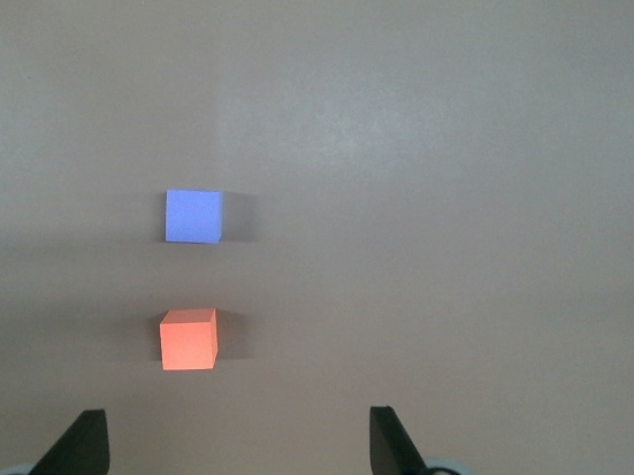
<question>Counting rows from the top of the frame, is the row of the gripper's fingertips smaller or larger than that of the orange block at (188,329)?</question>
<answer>Larger.</answer>
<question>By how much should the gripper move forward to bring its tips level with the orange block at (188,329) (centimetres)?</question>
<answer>Around 36.8 centimetres.</answer>
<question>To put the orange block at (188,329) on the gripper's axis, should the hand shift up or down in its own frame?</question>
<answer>Down.</answer>
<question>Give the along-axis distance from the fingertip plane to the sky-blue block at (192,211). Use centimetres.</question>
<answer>Around 35.9 centimetres.</answer>
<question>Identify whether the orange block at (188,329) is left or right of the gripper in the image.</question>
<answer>Left.</answer>
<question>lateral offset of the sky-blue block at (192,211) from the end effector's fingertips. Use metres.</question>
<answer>0.073 metres to the left.</answer>
